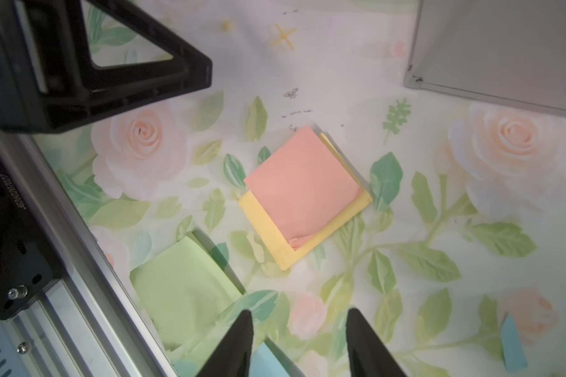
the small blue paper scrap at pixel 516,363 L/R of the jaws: Right.
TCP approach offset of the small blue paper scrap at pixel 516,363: 4.3 cm.
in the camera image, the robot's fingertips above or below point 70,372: Above.
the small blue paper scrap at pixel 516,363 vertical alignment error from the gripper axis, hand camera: 11.5 cm down.
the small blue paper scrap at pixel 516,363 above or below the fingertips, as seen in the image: Below.
